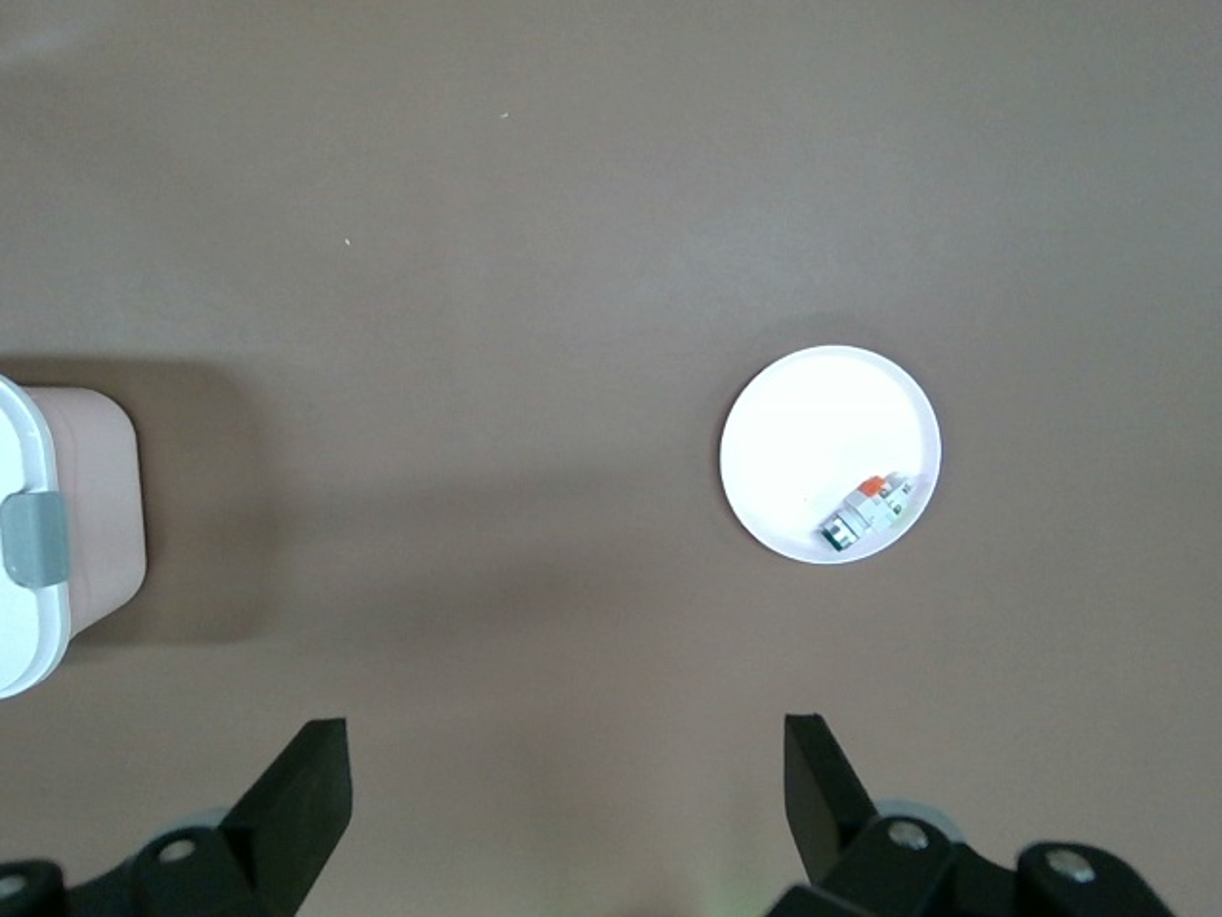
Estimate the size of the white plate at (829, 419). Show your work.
Physical size ≈ 18.6 cm
Edges: (720, 454), (940, 454)
Size in the image = 940 - 720 = 220 px
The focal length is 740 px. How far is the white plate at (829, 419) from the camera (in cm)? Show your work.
Depth = focal length * physical size / size in the image = 740 * 18.6 / 220 = 62.6 cm
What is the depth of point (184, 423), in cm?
64.6
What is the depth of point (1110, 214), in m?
0.60
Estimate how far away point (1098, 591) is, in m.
0.65
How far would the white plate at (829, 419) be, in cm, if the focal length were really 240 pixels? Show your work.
Depth = focal length * physical size / size in the image = 240 * 18.6 / 220 = 20.3 cm
